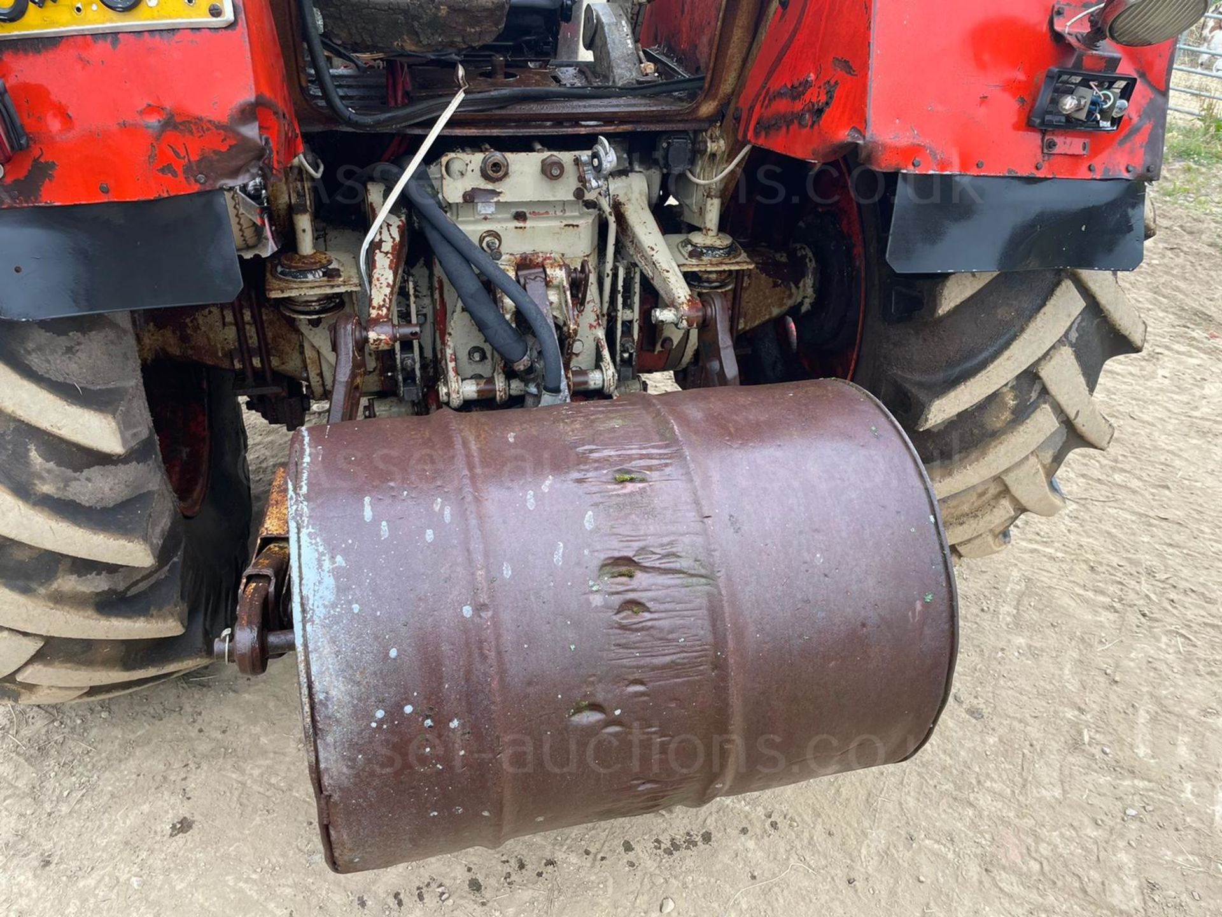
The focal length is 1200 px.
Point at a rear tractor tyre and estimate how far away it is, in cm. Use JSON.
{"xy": [998, 385], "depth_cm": 202.0}
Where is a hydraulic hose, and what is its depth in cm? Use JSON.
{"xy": [492, 273], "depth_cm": 207.2}
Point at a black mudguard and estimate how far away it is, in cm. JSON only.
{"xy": [1014, 224], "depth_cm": 183.9}
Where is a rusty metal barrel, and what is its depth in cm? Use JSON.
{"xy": [606, 611], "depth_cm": 158.1}
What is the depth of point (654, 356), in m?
2.683
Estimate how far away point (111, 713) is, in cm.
241.9
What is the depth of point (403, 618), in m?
1.549
